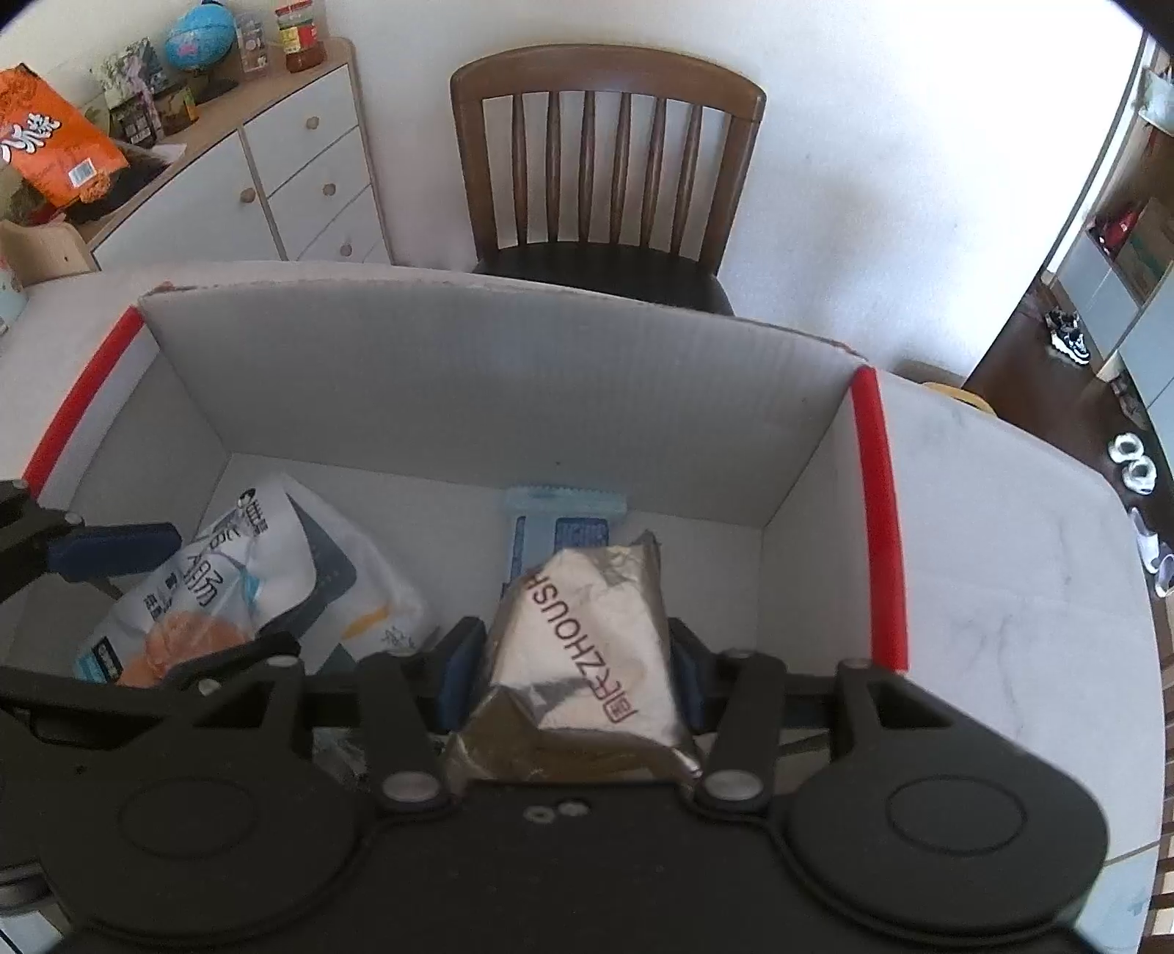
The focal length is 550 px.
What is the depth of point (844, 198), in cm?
73.6
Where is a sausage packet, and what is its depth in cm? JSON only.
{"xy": [219, 579], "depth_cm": 15.5}
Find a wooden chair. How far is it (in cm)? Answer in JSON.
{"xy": [608, 169], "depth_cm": 76.6}
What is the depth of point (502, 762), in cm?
10.0
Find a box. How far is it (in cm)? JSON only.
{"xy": [478, 382], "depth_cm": 18.4}
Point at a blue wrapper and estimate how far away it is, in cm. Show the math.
Pixel: (565, 514)
Edge pixels: (509, 534), (610, 531)
Apparent span = √((610 - 509)² + (534 - 531)²) = 101 px
Actual span ≈ 4.0 cm
Depth = focal length × actual span / apparent span = 550 × 4.0 / 101 = 21.8 cm
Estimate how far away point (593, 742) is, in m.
0.101
